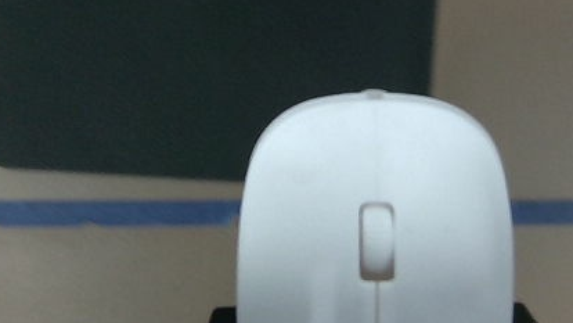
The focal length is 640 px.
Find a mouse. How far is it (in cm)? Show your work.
Position in the image: (377, 258)
Edge pixels: (238, 264), (512, 264)
Apparent size = 512 - 238 = 274 px
Physical size ≈ 5.9 cm
Depth = focal length × physical size / apparent size = 640 × 5.9 / 274 = 13.8 cm
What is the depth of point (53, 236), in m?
0.241
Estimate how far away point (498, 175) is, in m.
0.142
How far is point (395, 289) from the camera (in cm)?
13.9
